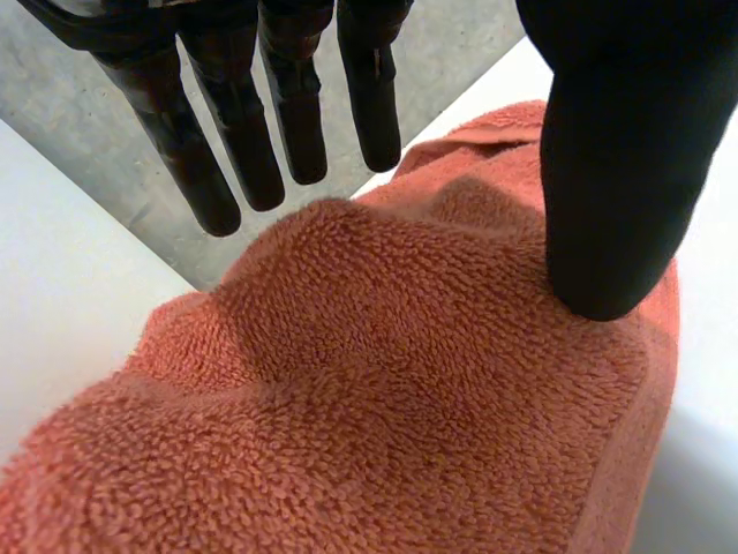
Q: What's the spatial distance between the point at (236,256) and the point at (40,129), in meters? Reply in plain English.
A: From the point at (236,256) to the point at (40,129) it is 0.213 meters.
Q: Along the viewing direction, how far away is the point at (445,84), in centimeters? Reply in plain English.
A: The camera sees the point at (445,84) at a depth of 51.2 centimeters.
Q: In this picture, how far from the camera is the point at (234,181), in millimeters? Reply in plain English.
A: The distance between the lens and the point at (234,181) is 482 millimeters.
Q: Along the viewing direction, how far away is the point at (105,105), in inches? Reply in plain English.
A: The distance from the camera to the point at (105,105) is 16.8 inches.
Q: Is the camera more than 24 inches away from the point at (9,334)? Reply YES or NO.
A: NO.
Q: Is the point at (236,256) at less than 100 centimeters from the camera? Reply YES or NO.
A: YES.
